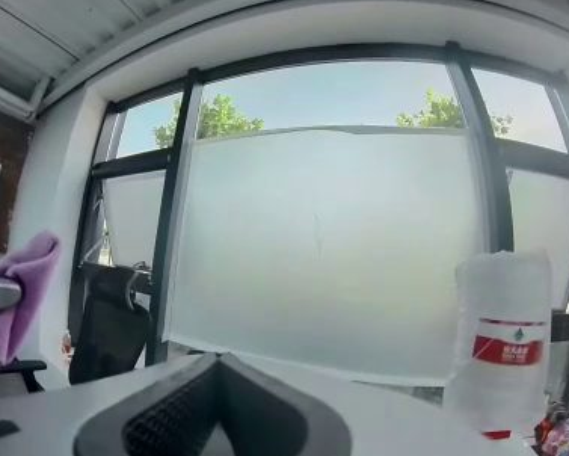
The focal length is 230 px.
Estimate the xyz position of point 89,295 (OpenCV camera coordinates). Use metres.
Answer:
(-0.925, 0.324, 0.809)

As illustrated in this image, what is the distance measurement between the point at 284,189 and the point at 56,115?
7.337ft

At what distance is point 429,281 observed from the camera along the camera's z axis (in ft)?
3.308

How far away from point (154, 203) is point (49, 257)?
1.398 meters

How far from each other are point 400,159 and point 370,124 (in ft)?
0.768

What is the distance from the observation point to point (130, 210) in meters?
1.391

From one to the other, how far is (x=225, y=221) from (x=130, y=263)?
0.804m

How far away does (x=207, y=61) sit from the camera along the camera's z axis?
129.9 cm

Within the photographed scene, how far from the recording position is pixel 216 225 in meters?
1.226

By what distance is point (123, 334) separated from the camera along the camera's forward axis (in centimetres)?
69.0

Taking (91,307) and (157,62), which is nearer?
(91,307)

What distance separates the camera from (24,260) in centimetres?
11.1

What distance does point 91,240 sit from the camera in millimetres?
1393

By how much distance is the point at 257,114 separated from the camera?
1.292m

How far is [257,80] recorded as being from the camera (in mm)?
1335

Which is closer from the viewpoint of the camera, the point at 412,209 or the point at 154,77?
the point at 412,209

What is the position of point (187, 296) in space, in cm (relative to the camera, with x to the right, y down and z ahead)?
(-54.3, 39.9, 118.9)

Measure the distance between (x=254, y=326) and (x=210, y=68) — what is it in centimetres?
167.4

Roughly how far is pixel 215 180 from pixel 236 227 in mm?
316

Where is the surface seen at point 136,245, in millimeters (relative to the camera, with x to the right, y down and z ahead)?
(-1006, 110, 1341)

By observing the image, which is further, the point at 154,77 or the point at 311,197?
the point at 154,77
